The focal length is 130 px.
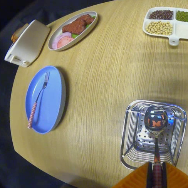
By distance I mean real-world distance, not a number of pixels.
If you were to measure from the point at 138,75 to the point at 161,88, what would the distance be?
5.9cm

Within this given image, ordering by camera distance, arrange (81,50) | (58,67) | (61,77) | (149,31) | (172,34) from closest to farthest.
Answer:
1. (172,34)
2. (149,31)
3. (61,77)
4. (81,50)
5. (58,67)

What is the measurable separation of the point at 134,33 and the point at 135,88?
0.176m

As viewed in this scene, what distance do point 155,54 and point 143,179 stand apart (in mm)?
265

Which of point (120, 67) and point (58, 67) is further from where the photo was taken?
point (58, 67)

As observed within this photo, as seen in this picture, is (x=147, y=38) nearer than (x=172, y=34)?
No

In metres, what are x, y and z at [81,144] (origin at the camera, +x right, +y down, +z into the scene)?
(-0.042, 0.136, 0.295)

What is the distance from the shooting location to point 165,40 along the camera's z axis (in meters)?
0.242

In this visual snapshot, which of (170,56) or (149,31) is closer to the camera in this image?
(170,56)

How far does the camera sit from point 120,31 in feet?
1.017

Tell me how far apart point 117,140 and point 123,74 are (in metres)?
0.163

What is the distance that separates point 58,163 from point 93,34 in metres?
0.452

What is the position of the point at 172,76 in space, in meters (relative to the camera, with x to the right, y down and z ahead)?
(0.150, -0.045, 0.215)

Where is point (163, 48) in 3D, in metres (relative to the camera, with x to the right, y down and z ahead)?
(0.141, -0.125, 0.238)

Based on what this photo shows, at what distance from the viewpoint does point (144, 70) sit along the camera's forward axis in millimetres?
249

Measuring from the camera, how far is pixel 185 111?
0.593ft

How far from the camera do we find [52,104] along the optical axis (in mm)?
357

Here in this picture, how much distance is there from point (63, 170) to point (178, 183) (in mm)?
371

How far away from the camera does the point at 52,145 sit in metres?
0.355

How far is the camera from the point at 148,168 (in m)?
0.100

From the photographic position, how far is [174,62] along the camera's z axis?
21.9 cm

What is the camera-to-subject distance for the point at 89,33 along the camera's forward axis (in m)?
0.369

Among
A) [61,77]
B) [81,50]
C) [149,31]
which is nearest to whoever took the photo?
[149,31]
